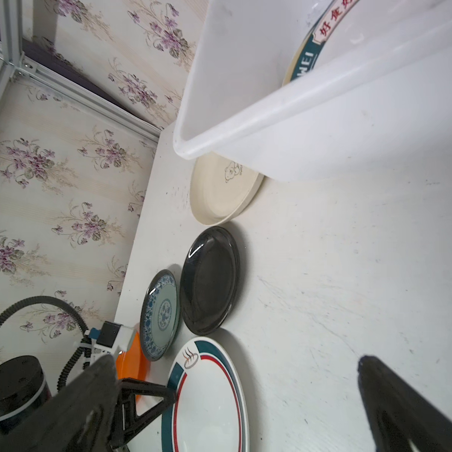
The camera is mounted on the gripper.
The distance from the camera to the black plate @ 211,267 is 39.9cm.
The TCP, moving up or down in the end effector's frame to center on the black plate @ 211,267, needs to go 15.0cm down.
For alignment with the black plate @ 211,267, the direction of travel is left.
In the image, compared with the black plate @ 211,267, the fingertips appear lower.
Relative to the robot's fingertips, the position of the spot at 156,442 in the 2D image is lower.
